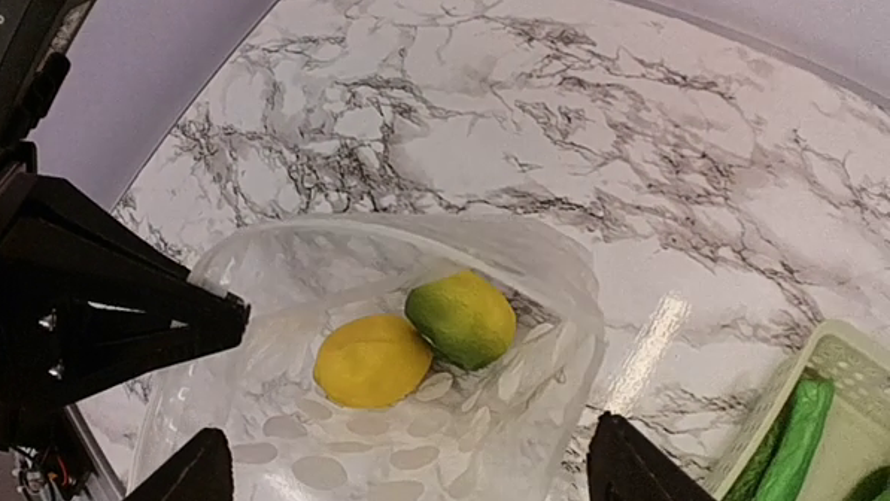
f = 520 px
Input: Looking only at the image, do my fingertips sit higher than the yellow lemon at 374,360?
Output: No.
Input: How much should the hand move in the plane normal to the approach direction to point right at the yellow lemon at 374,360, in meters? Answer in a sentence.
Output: To center the yellow lemon at 374,360 on the tool axis, the gripper moves 0.018 meters to the left and 0.163 meters down.
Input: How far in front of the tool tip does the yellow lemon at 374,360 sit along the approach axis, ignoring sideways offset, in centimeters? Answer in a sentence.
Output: The forward distance from the fingertips along the gripper's axis to the yellow lemon at 374,360 is 19.6 centimeters.
